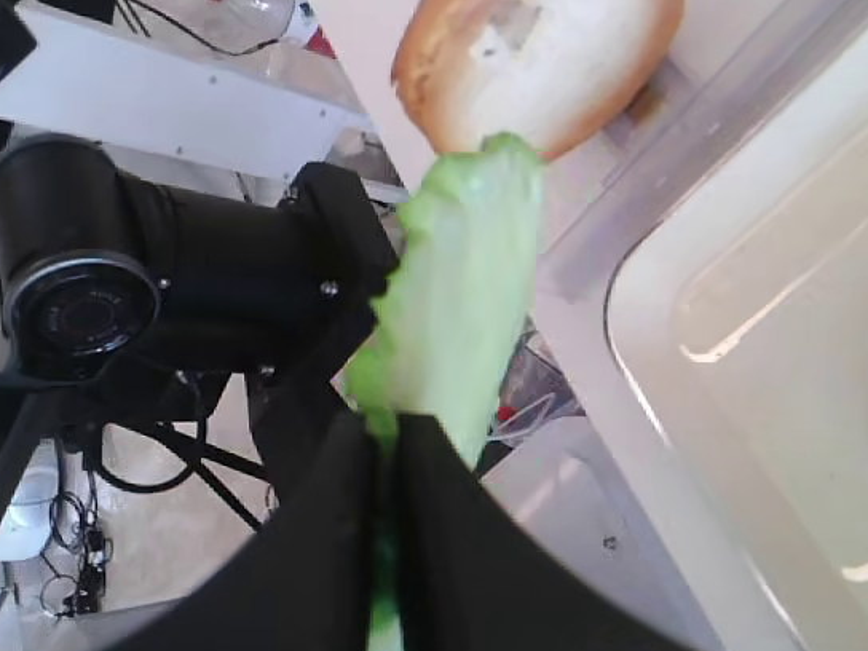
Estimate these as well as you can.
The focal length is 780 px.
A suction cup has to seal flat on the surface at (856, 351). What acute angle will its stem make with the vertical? 3 deg
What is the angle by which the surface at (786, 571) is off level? 70 deg
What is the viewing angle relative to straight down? 46 deg
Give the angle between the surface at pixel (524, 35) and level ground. 89 deg
